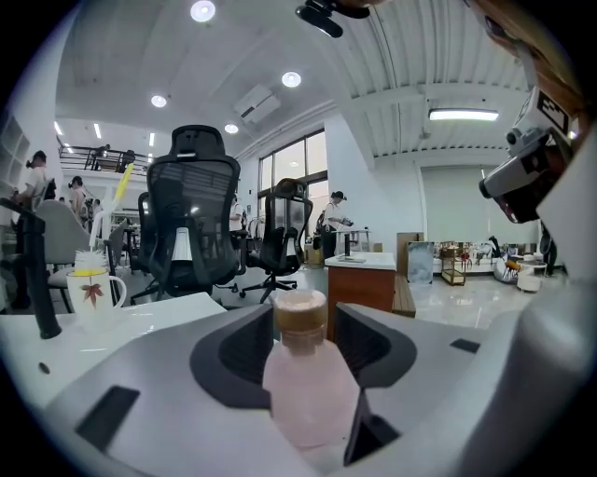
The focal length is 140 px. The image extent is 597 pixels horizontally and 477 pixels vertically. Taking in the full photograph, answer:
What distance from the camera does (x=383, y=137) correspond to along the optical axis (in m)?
2.17

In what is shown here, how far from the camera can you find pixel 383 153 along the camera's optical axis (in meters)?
2.71

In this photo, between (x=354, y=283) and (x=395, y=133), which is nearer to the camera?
(x=354, y=283)

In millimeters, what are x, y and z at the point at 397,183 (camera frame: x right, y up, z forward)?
(2221, 1219, 2748)

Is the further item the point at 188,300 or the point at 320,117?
the point at 320,117

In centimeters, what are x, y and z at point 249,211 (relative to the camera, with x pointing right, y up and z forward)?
(-198.7, 101.8, 526.4)

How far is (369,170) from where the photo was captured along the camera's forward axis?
3.05 metres

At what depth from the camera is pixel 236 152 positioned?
16.374ft

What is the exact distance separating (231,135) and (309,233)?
481.6 centimetres

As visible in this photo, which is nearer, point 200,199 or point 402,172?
point 200,199

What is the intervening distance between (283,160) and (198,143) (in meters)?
4.81

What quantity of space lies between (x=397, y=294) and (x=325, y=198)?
9.987 ft

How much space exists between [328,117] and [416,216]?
3691 mm

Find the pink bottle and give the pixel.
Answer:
(311, 373)

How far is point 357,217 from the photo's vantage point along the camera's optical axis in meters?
3.27

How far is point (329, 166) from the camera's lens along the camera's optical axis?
3.56m

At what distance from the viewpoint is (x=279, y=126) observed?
152.30 inches

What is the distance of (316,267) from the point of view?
281.5 centimetres
